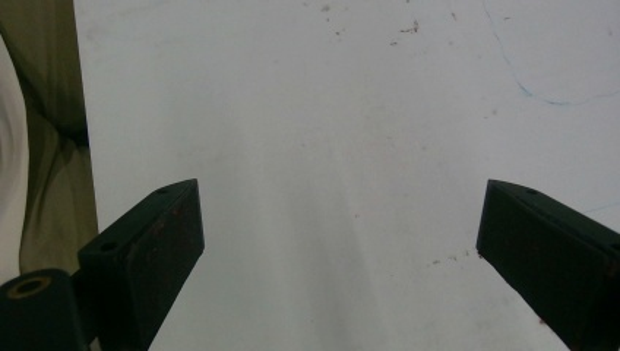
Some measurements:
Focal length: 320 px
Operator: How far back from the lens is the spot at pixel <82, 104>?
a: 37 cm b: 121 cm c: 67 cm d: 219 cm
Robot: a
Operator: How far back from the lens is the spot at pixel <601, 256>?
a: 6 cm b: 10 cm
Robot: a
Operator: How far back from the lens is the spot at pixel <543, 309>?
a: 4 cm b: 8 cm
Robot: b
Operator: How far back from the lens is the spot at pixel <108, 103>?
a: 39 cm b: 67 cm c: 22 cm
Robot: c
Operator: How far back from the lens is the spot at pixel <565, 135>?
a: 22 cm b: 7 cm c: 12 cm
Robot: a
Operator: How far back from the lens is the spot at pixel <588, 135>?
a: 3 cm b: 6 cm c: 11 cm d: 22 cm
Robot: d
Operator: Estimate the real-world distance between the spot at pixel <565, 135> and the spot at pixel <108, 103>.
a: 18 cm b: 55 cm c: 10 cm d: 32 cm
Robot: d
